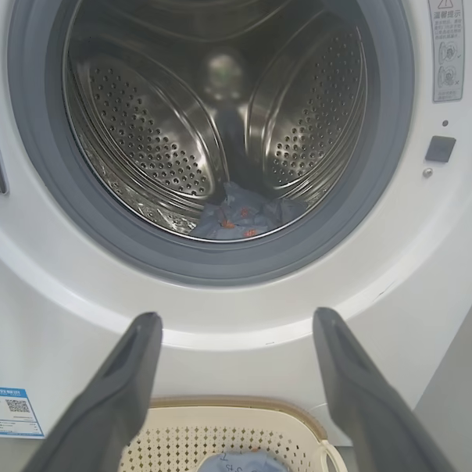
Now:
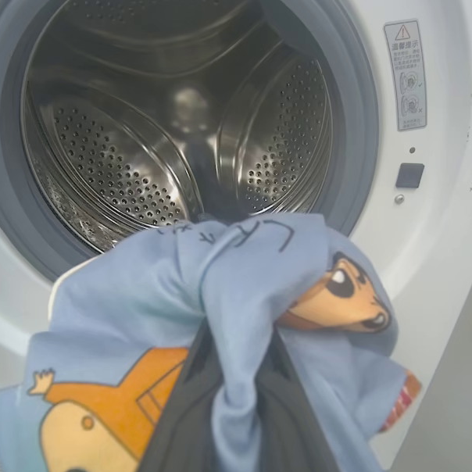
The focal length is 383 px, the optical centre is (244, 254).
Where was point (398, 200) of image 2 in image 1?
[426, 173]
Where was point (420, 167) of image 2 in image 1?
[451, 141]
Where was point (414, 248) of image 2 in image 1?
[438, 224]
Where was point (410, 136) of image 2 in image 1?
[444, 108]
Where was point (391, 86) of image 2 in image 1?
[430, 55]
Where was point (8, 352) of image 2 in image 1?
[37, 294]
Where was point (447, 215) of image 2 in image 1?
out of view
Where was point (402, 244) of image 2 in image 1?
[425, 220]
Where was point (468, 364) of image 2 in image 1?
out of view
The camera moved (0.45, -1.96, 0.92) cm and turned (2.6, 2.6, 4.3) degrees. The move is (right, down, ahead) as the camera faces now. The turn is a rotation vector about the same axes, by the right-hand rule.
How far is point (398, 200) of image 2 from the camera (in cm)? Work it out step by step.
Match in image 1: (426, 173)
Lens distortion: small
With the camera's turn undone = (426, 173) rotated by (-2.6, -2.6, -4.3) degrees = (398, 180)
Parallax in y = 180 - 200 = -20 px
Pixels from centre = 180 - 254 = -74 px
Depth = (focal length · move down - pixels from centre · move ahead) / parallax = (383 · (-1.96) - (-74) · 0.92) / (-20) = (-750.68 - (-68.08)) / (-20) = -682.6 / (-20) = 34.1 cm
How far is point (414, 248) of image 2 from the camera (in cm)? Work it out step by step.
Match in image 1: (438, 224)
Lens distortion: small
With the camera's turn undone = (438, 224) rotated by (-2.6, -2.6, -4.3) degrees = (414, 228)
Parallax in y = 228 - 248 = -20 px
Pixels from centre = 228 - 254 = -26 px
Depth = (focal length · move down - pixels from centre · move ahead) / parallax = (383 · (-1.96) - (-26) · 0.92) / (-20) = (-750.68 - (-23.92)) / (-20) = -726.76 / (-20) = 36.3 cm
